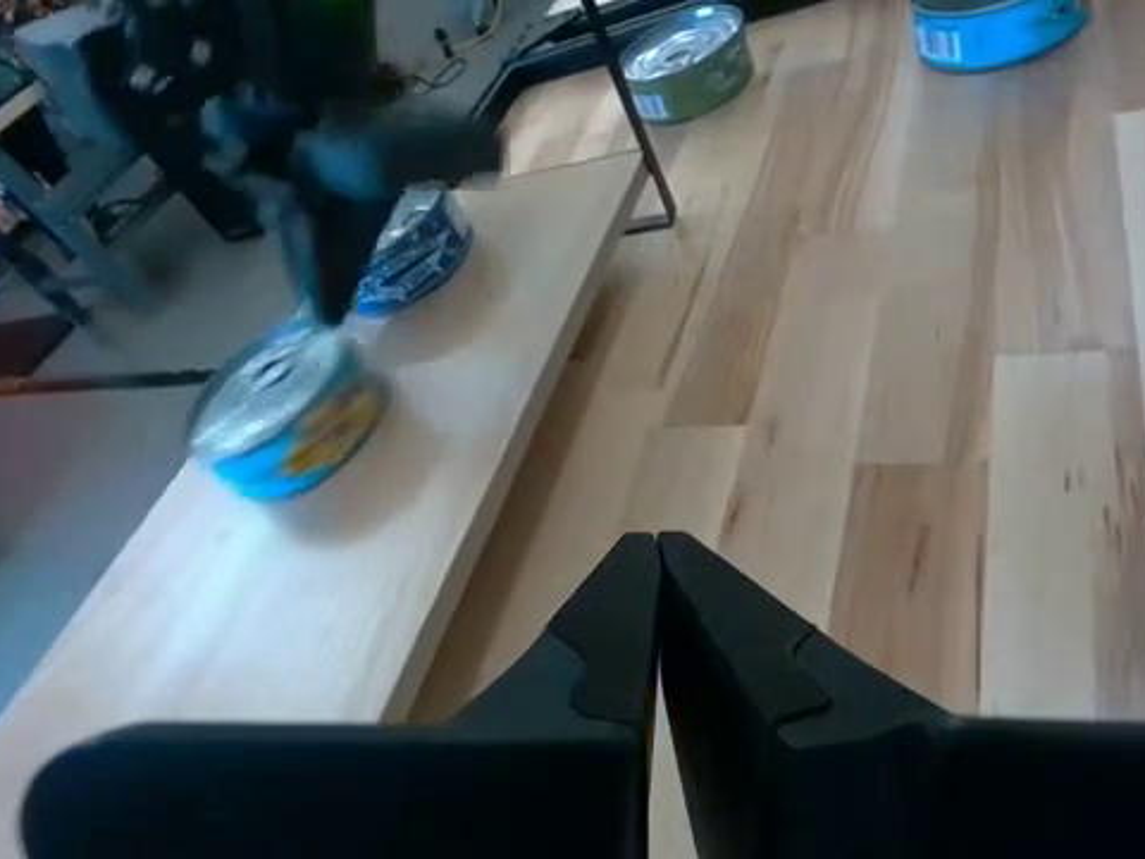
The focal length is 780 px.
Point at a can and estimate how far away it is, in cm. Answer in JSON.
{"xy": [690, 58], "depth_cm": 47.9}
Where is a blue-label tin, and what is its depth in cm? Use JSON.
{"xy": [292, 402], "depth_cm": 31.6}
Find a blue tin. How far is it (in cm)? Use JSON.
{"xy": [430, 235], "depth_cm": 38.7}
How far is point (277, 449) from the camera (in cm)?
31.3
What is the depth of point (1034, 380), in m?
0.270
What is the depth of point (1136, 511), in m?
0.226
